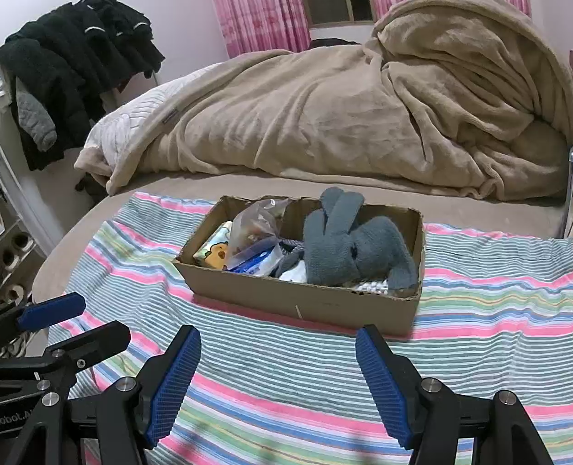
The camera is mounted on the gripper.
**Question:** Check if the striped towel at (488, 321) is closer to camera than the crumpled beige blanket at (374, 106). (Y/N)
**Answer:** Y

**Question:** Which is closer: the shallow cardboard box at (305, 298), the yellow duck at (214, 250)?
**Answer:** The shallow cardboard box

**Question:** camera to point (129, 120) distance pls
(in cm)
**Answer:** 63.1 cm

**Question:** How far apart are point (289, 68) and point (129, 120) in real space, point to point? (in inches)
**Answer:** 17.4 in

